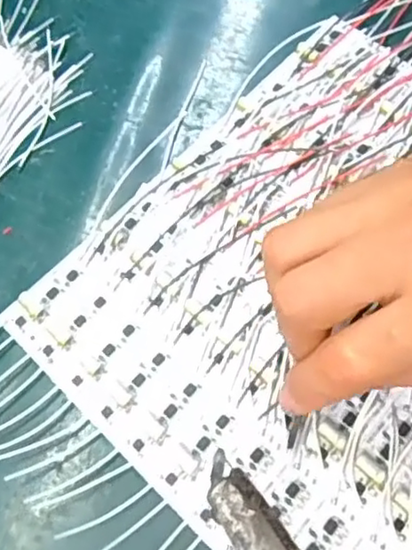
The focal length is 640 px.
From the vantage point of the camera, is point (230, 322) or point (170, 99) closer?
point (230, 322)

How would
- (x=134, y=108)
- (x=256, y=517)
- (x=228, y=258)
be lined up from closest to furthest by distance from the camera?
(x=256, y=517) < (x=228, y=258) < (x=134, y=108)

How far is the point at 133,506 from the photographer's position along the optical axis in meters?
0.250

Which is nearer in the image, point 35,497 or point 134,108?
point 35,497

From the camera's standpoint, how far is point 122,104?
319 mm

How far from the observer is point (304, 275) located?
0.201 meters

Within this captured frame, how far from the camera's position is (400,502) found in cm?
24.8

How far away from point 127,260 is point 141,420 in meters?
0.069

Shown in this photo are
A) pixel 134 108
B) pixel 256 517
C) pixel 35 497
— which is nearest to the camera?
pixel 256 517

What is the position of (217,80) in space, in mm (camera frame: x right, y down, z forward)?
(6, -101, 324)

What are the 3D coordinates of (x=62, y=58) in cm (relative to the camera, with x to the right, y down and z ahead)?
(-7.5, -11.4, 32.7)

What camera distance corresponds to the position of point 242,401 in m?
0.265

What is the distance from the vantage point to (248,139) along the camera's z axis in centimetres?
31.0

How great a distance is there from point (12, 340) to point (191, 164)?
11.2 centimetres

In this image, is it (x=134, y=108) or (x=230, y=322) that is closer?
(x=230, y=322)

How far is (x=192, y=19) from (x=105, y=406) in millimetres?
209

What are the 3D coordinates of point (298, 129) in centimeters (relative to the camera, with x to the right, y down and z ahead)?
(4.5, -7.1, 30.7)

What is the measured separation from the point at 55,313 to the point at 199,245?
0.069 meters

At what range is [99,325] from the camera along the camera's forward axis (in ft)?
0.908

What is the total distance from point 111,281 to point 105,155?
0.065m

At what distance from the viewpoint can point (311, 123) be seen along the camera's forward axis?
0.309m

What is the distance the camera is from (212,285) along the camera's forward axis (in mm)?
282

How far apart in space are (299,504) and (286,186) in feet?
0.444
